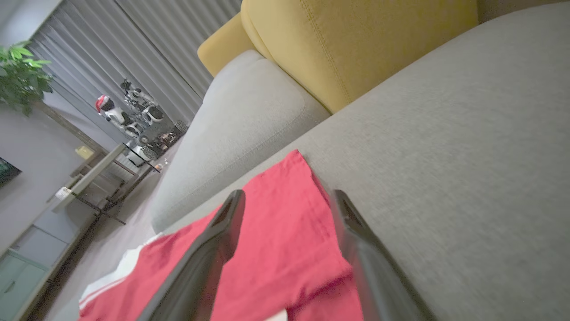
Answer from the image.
- I want to know how far the spot at 249,154 is from the camera. Answer in cm.
- 51.0 cm
- Checking: how far is the spot at 440,239 from the spot at 185,192 (cm)?
- 54.5 cm
- Please estimate how far the spot at 251,211 lies from the spot at 474,230. Answer in cm.
- 19.0 cm
